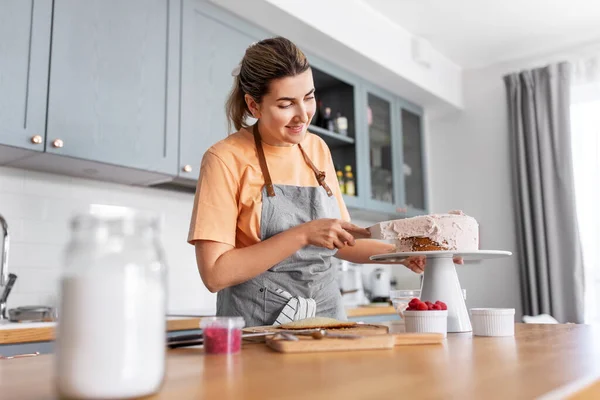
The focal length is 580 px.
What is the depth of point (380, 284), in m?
3.719
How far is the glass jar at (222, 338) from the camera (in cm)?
90.0
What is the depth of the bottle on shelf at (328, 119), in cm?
351.0
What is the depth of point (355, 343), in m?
0.912
